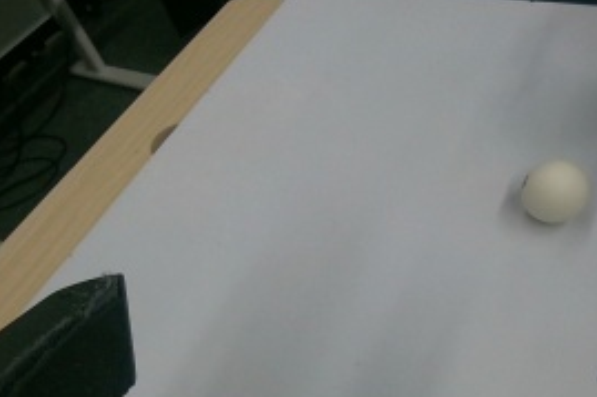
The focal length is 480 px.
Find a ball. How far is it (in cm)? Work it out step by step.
Location: (555, 191)
Edges: (553, 160), (553, 225)
Apparent span = 225 - 160 = 65 px
True span ≈ 4.0 cm
Distance = focal length * true span / apparent span = 480 * 4.0 / 65 = 29.5 cm
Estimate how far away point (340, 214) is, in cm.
35.7
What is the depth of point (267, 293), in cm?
32.9
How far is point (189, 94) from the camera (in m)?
0.496
